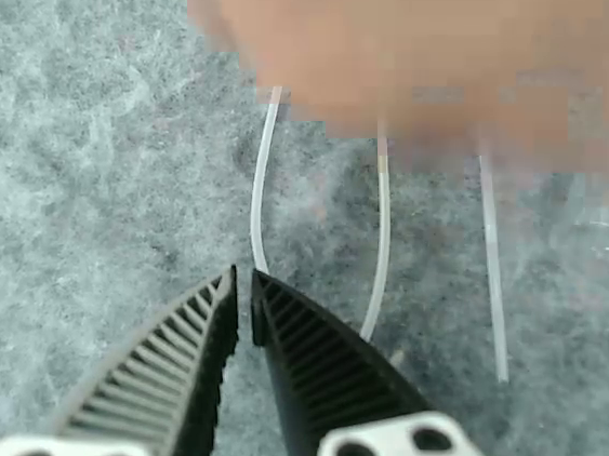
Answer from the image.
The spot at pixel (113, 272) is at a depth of 151 millimetres.
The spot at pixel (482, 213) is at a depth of 153 millimetres.
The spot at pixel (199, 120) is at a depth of 161 millimetres.
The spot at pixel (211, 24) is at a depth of 169 millimetres.
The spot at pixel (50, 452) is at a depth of 70 millimetres.
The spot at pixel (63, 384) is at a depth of 144 millimetres.
